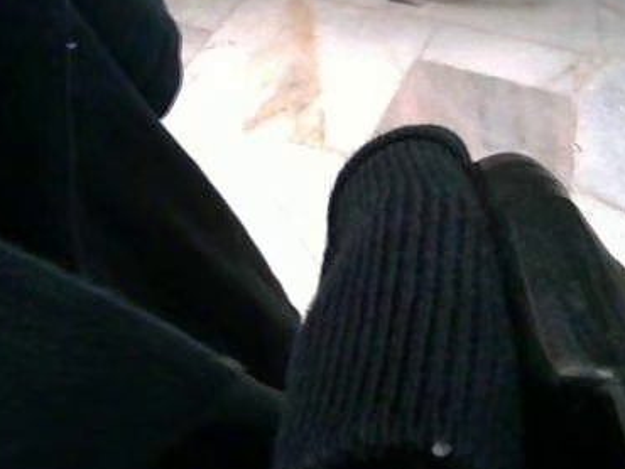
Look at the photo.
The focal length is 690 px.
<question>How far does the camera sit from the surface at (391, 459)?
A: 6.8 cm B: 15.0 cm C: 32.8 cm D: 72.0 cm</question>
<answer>A</answer>
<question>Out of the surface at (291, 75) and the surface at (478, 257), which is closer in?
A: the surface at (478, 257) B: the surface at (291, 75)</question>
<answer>A</answer>
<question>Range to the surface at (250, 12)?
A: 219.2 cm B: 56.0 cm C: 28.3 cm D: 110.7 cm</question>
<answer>D</answer>
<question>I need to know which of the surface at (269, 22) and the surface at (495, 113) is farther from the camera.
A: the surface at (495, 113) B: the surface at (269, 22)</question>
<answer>B</answer>
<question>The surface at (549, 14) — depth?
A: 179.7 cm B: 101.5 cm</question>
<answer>B</answer>
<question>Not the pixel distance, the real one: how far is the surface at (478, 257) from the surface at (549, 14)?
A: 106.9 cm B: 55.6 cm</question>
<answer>A</answer>
